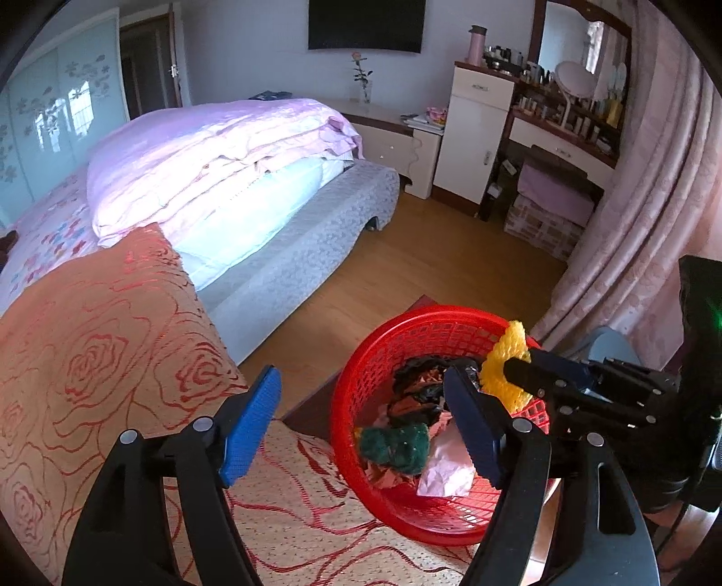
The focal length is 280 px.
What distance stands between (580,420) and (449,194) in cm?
145.1

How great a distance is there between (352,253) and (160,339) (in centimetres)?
96.5

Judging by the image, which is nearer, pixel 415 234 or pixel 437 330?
pixel 437 330

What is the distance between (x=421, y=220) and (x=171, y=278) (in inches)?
48.22

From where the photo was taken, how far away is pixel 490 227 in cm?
129.0

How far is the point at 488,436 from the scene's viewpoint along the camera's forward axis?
0.232 ft

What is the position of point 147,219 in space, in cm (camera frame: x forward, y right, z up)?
(43.9, -44.6, 17.0)

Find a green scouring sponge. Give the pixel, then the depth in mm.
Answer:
[397,444], 200 mm

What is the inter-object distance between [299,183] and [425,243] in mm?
627

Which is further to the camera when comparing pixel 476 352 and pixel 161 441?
pixel 476 352

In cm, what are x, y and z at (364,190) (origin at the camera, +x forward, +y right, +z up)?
(90.9, 1.4, 37.9)

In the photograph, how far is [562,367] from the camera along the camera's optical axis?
0.472 feet

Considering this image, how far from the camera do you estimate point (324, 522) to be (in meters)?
0.099

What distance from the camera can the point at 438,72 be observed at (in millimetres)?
1162

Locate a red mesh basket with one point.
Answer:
(384, 361)

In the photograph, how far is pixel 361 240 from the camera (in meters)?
1.145

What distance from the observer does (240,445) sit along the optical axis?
0.072 m

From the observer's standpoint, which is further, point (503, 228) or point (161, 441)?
point (503, 228)

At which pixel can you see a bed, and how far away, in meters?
[226, 180], 0.573 meters

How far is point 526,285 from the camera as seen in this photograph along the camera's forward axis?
3.401ft

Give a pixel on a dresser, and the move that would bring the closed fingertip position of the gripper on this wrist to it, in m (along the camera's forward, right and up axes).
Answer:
(479,135), offset (0.899, 0.540, 0.787)
